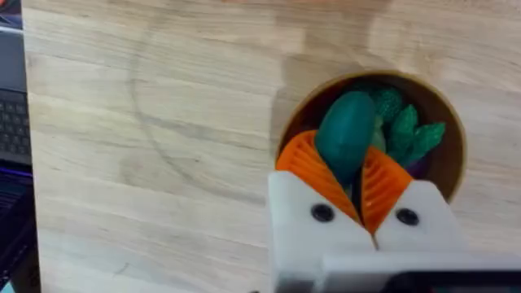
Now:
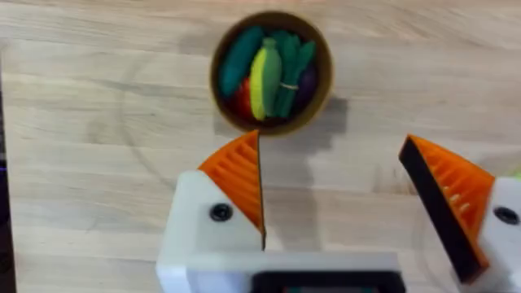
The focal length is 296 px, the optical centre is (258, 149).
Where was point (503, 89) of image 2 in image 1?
out of view
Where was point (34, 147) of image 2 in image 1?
[63, 180]
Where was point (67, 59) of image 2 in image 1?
[101, 82]
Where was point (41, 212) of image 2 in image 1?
[69, 248]
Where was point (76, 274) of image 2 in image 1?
out of view
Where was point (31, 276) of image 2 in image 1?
out of view
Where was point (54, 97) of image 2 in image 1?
[86, 126]
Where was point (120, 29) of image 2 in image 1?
[166, 52]
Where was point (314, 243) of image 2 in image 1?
out of view
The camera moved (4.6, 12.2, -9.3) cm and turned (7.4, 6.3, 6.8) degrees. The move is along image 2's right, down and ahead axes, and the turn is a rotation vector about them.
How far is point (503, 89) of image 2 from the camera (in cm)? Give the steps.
Same point in image 1: out of view, so can't triangulate
Depth ≈ 44.9 cm
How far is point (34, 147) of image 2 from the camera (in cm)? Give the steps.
Same point in image 1: (63, 180)
Lens distortion: small
Without the rotation = (63, 180) rotated by (-7.4, -6.3, -6.8) degrees = (14, 252)
Disparity in y = 252 - 147 = 105 px
Pixels from centre = 252 - 149 = 103 px
Depth = (focal length · move down - pixels from centre · move ahead) / disparity = (296 · 12.2 - 103 · (-9.3)) / 105 = (3611.2 - (-957.9)) / 105 = 4569.1 / 105 = 43.5 cm
